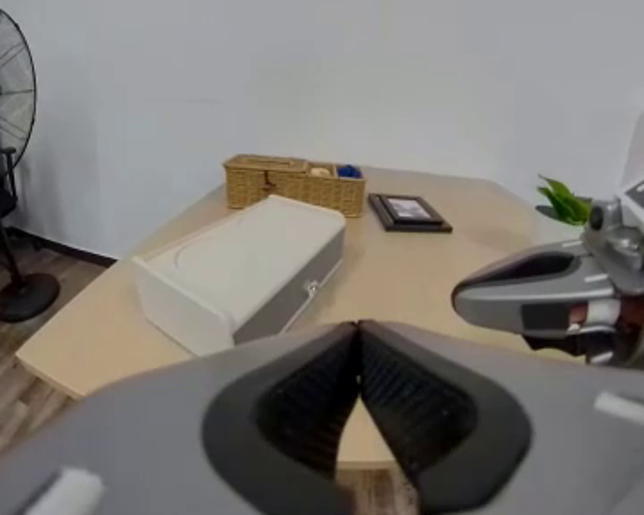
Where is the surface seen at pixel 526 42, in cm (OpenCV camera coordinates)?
(82.4, -82.6, 66.9)

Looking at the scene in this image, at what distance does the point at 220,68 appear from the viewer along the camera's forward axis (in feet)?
2.862

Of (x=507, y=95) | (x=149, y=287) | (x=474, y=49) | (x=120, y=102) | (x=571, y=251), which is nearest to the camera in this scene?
(x=571, y=251)

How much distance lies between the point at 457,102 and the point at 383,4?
480 mm

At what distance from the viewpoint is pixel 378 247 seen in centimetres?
48.0

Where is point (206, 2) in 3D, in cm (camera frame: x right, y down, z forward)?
(-49.6, -97.0, 72.9)

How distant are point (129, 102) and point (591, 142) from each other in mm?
2197

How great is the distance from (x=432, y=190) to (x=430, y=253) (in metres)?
0.429

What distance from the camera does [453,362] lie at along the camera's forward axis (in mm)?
74

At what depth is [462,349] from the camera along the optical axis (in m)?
0.081

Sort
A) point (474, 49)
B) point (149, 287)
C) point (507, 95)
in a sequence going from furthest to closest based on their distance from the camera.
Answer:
1. point (507, 95)
2. point (474, 49)
3. point (149, 287)

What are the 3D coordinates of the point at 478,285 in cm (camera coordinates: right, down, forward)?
(10.8, 2.3, 17.3)

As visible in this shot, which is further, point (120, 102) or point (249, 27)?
point (120, 102)

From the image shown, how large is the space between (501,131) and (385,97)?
52.1 cm

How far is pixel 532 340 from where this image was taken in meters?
0.175

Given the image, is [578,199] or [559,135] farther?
[559,135]

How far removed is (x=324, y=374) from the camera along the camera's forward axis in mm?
92

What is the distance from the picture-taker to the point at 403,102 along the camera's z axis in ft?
2.887

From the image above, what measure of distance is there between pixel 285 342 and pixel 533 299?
0.140 meters

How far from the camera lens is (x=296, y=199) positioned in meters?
0.567

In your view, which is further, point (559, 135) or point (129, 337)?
point (559, 135)

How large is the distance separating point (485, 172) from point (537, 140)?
29.0 cm

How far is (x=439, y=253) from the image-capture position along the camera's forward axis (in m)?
0.472
